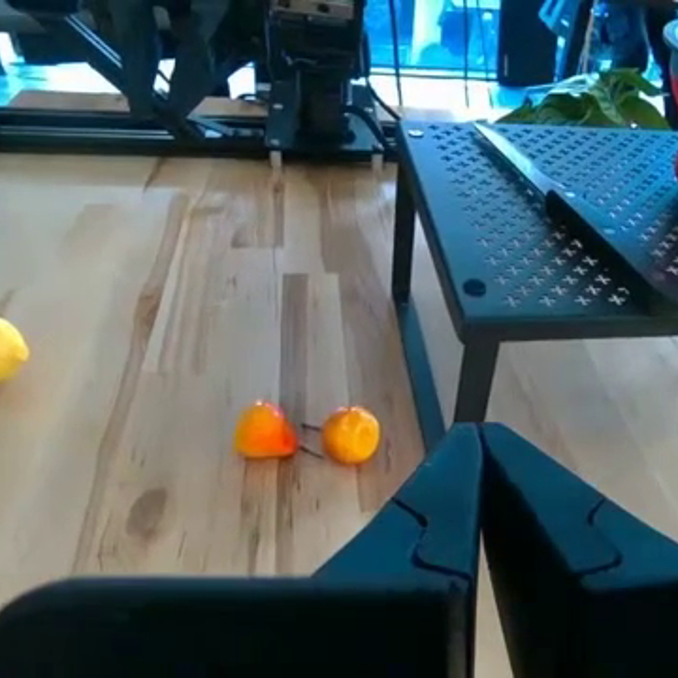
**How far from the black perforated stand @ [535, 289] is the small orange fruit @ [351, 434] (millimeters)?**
around 138 mm

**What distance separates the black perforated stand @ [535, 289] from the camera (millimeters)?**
around 266 mm

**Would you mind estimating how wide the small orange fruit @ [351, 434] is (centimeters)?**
around 3.2 cm

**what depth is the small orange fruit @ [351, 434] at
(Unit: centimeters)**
around 34.1 cm

